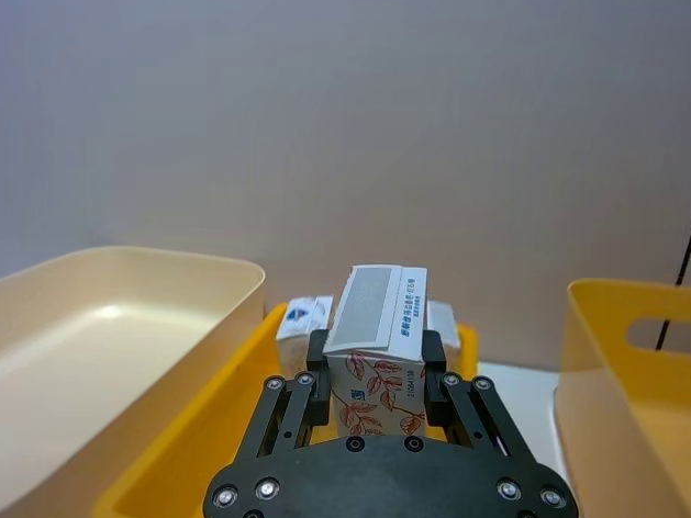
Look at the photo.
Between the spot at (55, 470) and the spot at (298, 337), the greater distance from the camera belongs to the spot at (298, 337).
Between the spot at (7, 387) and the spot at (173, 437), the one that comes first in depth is the spot at (173, 437).
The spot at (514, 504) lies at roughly 101 millimetres from the camera.
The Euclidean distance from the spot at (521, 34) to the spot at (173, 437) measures 385 millimetres.
